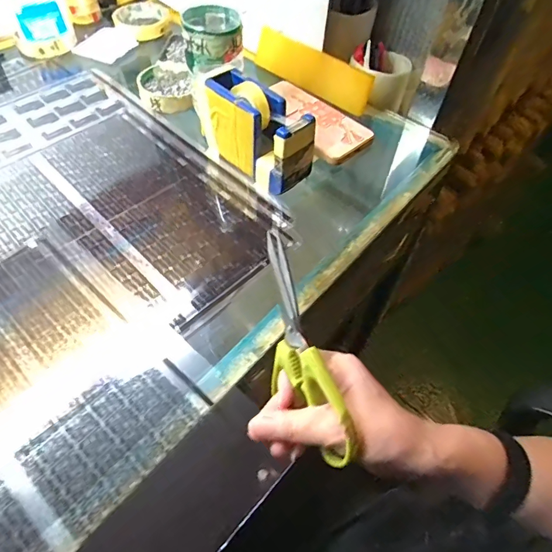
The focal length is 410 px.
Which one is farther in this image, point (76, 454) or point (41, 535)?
point (76, 454)

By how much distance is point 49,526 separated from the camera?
0.259 metres

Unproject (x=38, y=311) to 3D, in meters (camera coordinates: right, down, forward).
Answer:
(-0.199, 0.030, 0.343)

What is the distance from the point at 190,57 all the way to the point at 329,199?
1.037ft

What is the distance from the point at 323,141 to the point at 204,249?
0.669 feet

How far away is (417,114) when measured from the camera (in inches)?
21.50

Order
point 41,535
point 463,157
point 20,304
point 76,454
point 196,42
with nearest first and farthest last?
point 41,535, point 76,454, point 20,304, point 196,42, point 463,157

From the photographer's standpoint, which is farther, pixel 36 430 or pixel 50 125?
pixel 50 125

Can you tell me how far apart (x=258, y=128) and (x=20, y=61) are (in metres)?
0.432

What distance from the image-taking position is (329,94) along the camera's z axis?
54.9 centimetres

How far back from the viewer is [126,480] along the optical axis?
276 millimetres

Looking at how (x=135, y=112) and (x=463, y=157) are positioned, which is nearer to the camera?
(x=135, y=112)

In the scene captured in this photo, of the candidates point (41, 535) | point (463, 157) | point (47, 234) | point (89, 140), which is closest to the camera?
point (41, 535)

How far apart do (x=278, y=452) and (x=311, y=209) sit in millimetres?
500

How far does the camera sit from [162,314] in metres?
0.346

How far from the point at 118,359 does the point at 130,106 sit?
0.349m

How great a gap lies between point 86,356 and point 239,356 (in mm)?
120

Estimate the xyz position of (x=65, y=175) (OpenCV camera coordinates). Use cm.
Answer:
(-22.8, -10.9, 44.2)

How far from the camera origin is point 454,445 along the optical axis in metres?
0.281

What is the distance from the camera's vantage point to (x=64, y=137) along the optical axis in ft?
1.575

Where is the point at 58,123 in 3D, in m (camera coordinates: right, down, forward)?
(-0.266, -0.187, 0.500)

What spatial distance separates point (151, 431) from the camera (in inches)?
11.52

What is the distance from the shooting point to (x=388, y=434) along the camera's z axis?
0.273 meters
